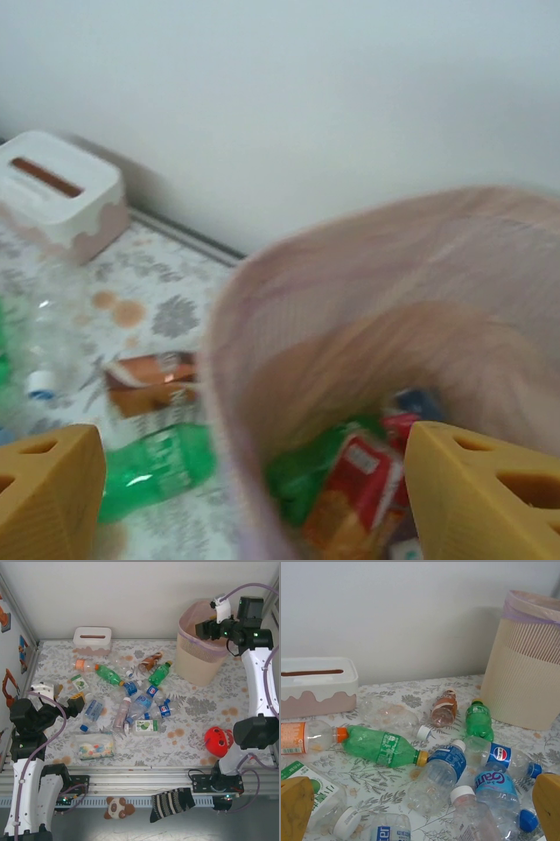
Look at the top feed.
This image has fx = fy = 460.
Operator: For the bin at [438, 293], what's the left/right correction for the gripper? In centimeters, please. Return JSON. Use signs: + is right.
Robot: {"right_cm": 12.6}
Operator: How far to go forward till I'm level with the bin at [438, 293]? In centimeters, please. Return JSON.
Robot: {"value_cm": 20.7}
